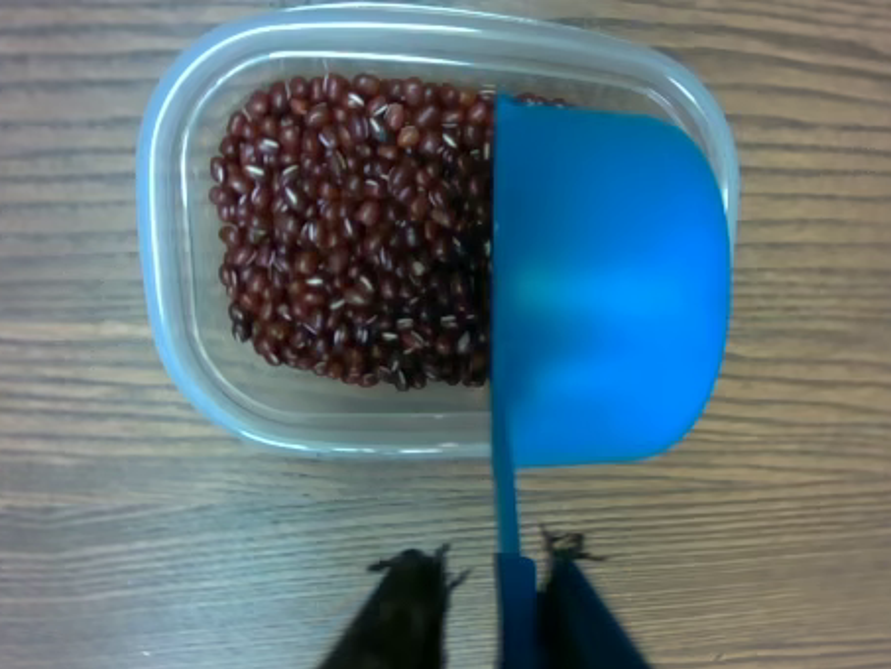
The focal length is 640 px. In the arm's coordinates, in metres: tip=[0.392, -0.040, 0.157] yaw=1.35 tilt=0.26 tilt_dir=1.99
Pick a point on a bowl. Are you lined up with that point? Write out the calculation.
Bowl: pixel (294, 412)
Spot straight below the gripper: (428, 366)
Offset right in the picture ≈ -0.040 m
Offset up in the picture ≈ -0.008 m
Picture right, in the arm's axes = (cos(yaw), sin(yaw)) = (cos(1.35), sin(1.35)) = (0.219, 0.976)
Picture up, in the arm's axes = (-sin(yaw), cos(yaw)) = (-0.976, 0.219)
Move = offset right × picture right + offset up × picture up = -0.040 × (0.219, 0.976) + (-0.008) × (-0.976, 0.219) = (-0.001, -0.041) m
New position = tip + move = (0.392, -0.040) + (-0.001, -0.041) = (0.391, -0.081) m
Length of the move = √((-0.001)² + (-0.041)²) = 0.041 m
Lined up (within 0.02 m)? 0.041 ≥ 0.02, so no
